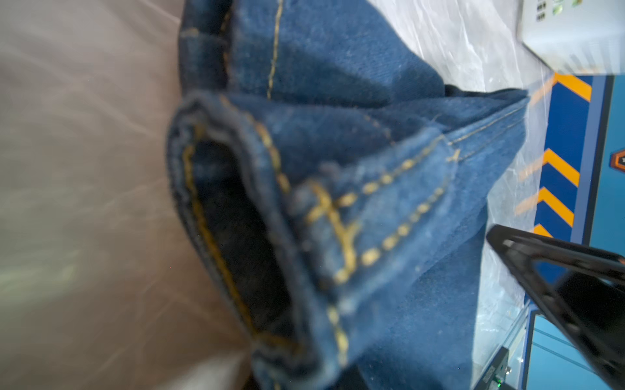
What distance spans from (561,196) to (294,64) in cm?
71.7

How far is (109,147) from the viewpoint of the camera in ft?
0.22

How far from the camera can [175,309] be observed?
0.08 metres

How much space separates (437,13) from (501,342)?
524 mm

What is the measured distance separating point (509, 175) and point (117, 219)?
0.45m

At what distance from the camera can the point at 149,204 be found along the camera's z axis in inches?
2.89

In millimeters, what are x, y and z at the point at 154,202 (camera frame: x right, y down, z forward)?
(-51, 4, 74)

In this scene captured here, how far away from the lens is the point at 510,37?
26.7 cm

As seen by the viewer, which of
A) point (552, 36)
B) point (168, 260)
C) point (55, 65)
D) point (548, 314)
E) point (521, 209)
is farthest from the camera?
point (521, 209)

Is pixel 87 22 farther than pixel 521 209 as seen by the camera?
No

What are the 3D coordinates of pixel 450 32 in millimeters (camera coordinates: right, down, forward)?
(120, -122, 180)

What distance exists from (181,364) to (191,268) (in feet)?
0.12

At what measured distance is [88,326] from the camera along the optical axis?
68 millimetres

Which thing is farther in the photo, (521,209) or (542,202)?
(542,202)

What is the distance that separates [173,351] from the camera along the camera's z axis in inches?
3.26

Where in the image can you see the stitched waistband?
(338,169)

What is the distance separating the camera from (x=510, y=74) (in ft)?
0.93

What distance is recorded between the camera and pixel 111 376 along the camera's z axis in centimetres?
7.3
